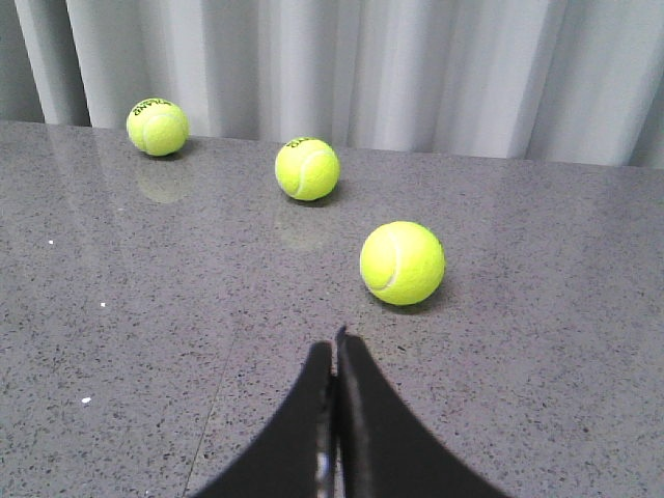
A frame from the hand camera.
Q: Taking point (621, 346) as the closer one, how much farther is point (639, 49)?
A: 21.1 centimetres
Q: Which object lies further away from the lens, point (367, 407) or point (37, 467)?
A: point (37, 467)
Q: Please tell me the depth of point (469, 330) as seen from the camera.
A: 39.2 centimetres
